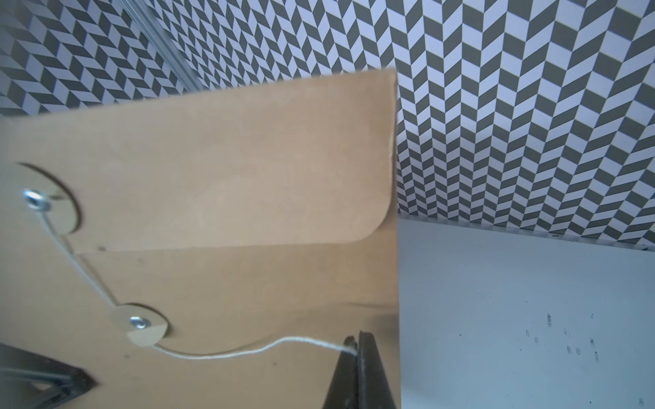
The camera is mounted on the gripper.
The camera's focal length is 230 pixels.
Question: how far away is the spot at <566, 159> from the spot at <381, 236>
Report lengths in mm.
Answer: 449

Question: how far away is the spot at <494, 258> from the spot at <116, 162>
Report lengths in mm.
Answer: 560

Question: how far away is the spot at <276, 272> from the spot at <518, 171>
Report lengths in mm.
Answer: 476

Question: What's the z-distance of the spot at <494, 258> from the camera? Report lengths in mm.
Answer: 467

